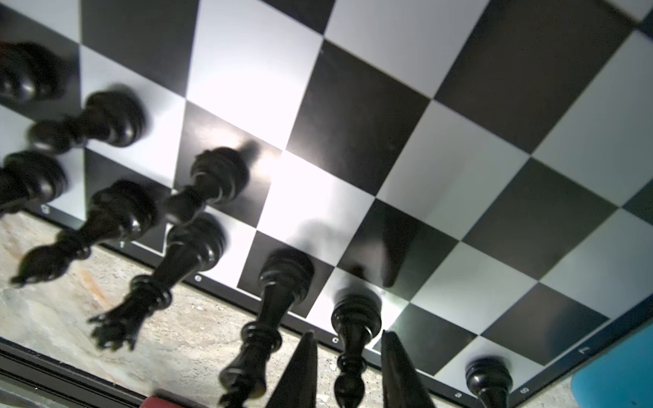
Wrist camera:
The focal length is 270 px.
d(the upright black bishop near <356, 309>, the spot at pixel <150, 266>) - 88 mm.
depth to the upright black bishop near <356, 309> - 104 mm.
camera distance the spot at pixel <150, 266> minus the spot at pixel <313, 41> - 53 mm.
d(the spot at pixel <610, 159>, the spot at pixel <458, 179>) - 39 mm.
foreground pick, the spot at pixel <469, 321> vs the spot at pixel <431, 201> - The spot at pixel <431, 201>.
